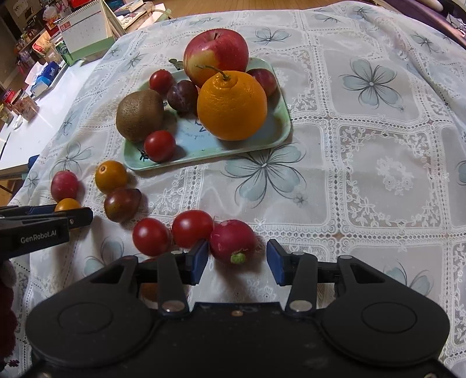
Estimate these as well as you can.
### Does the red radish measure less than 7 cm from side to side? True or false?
True

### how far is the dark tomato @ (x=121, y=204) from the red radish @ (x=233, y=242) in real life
About 12.0 cm

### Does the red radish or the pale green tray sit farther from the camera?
The pale green tray

